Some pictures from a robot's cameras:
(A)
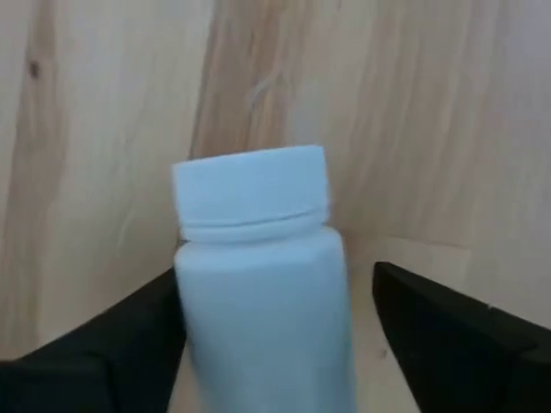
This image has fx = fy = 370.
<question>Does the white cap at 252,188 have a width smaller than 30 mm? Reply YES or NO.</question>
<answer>YES.</answer>
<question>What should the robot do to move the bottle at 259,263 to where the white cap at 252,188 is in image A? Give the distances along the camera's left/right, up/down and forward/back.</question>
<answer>1 mm left, then 15 mm up, then 0 mm forward.</answer>
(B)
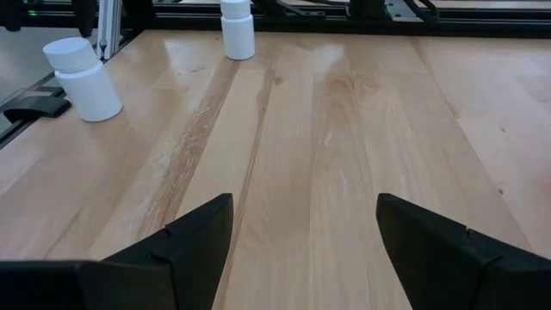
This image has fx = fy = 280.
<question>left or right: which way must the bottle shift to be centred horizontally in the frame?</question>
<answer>Right.</answer>
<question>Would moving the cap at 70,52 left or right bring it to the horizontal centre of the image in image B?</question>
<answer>Right.</answer>
